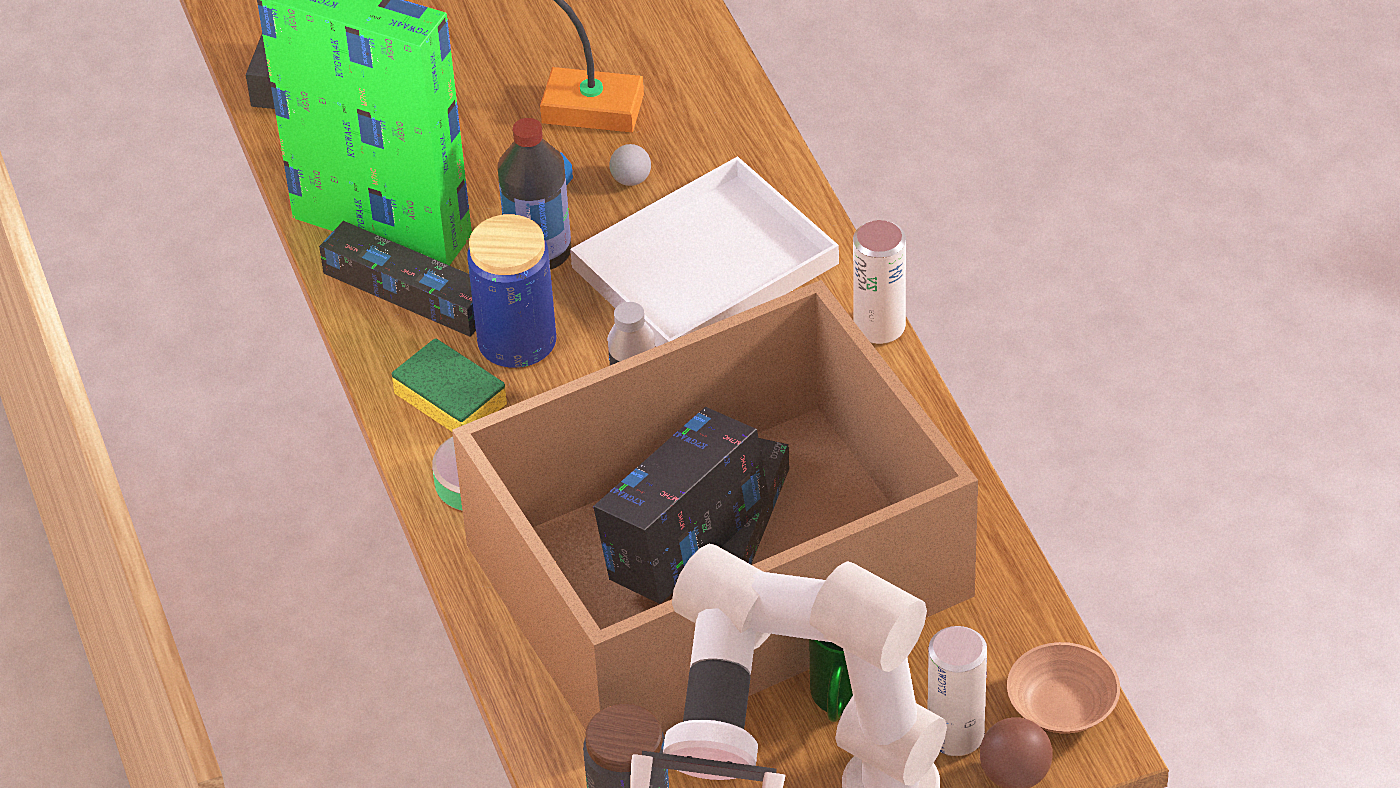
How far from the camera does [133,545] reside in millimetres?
3039

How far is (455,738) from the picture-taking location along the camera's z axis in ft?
14.040

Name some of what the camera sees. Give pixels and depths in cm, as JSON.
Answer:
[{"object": "ball", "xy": [630, 165], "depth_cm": 389.4}, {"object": "box", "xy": [369, 119], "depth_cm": 373.6}]

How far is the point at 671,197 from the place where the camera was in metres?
3.876

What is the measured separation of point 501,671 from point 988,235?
151.9 centimetres

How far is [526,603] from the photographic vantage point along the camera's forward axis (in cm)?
345.6

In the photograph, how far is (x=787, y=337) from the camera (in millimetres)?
3596

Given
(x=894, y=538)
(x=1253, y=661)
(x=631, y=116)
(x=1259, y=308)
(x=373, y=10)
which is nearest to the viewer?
(x=894, y=538)

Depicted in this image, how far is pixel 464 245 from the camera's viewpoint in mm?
3875

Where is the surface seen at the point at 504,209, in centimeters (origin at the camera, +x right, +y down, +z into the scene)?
(-20.3, -19.2, 380.0)

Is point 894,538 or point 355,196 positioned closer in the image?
point 894,538

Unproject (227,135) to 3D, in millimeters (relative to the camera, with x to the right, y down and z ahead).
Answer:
(-645, -353, 4994)

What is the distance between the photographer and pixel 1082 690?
3.438 meters

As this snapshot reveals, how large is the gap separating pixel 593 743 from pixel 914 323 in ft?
5.084

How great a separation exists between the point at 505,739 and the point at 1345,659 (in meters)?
1.292

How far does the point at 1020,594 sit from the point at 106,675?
3.496 ft

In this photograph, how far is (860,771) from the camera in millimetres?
3345

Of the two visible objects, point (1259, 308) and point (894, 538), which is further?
point (1259, 308)
